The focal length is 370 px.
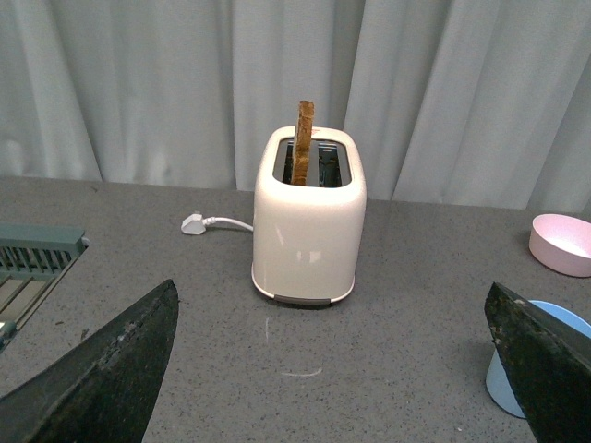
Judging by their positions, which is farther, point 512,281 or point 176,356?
point 512,281

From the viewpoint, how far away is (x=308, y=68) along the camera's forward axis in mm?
590

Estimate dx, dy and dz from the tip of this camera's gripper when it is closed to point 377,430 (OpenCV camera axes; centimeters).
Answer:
(6.8, 17.5, 24.6)

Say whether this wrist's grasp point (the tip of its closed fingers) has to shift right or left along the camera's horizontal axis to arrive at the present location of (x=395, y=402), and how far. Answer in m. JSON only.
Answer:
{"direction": "right", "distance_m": 0.092}

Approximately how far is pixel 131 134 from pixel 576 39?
0.747m

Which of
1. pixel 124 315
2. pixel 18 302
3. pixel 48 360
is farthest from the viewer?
pixel 18 302

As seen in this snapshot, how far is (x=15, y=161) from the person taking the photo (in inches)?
28.37

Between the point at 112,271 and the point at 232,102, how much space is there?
1.118 feet

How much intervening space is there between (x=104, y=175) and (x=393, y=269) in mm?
585

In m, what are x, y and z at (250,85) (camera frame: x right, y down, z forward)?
(-0.074, -0.236, 0.611)

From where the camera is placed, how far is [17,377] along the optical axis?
0.373 metres

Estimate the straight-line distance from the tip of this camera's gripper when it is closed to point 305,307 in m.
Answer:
0.382

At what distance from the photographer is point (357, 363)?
408 millimetres

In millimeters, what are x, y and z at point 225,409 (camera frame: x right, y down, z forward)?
(-67, 177, 356)

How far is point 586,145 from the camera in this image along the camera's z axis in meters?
0.650

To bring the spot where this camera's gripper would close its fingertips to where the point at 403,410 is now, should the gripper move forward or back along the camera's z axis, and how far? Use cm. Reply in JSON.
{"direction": "forward", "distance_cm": 26.4}

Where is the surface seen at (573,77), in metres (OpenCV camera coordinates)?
(0.441, -0.237, 0.577)

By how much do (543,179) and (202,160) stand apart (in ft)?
2.127

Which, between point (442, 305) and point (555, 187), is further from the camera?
point (555, 187)

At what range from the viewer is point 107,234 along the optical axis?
23.03 inches

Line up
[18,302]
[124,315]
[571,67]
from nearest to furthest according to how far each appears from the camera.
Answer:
1. [124,315]
2. [18,302]
3. [571,67]

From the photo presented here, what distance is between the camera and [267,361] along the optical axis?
1.326ft

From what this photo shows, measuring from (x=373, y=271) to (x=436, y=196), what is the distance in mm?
257

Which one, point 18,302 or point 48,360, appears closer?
point 48,360

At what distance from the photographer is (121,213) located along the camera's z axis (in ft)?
2.089

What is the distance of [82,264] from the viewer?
1.718ft

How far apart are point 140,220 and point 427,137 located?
509 millimetres
